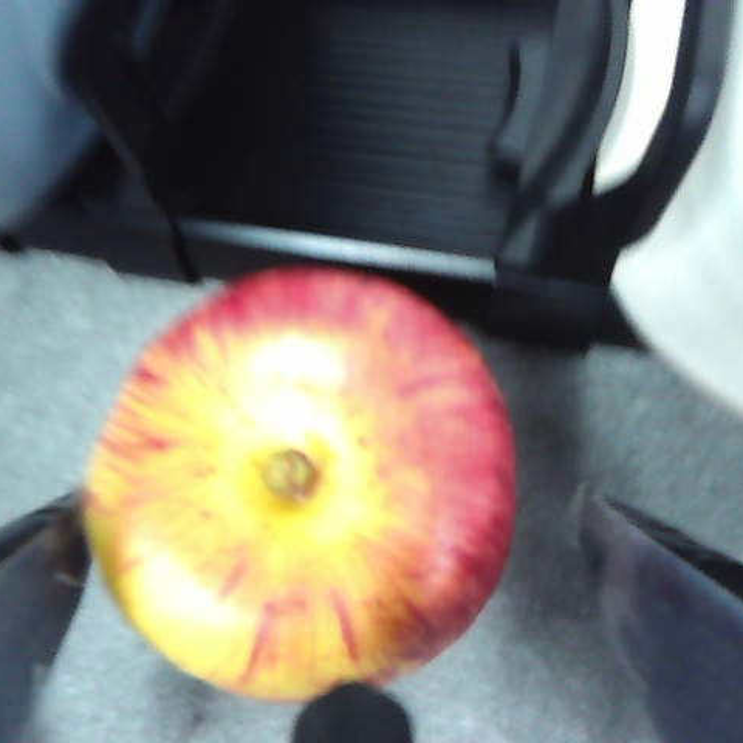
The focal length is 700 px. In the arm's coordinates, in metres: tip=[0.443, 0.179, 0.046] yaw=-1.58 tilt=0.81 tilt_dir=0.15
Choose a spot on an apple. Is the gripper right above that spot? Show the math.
Apple: pixel (299, 480)
Spot straight below the gripper: (341, 503)
Gap right in the picture ≈ 0.000 m
Gap up in the picture ≈ -0.006 m, ignoring height (the point only appears above the landing spot because of the viewpoint)
Picture right, in the arm's axes = (cos(yaw), sin(yaw)) = (cos(-1.58), sin(-1.58)) = (-0.009, -1.000)
Picture up, in the arm's axes = (-sin(yaw), cos(yaw)) = (1.000, -0.009)
Move = gap right × picture right + gap up × picture up = 0.000 × (-0.009, -1.000) + (-0.006) × (1.000, -0.009) = (-0.006, 0.000) m
Goal = tip + move = (0.443, 0.179) + (-0.006, 0.000) = (0.437, 0.179) m
Distance to move = √((-0.006)² + 0.000²) = 0.006 m
Lined up (within 0.02 m)? 0.006 < 0.02, so yes
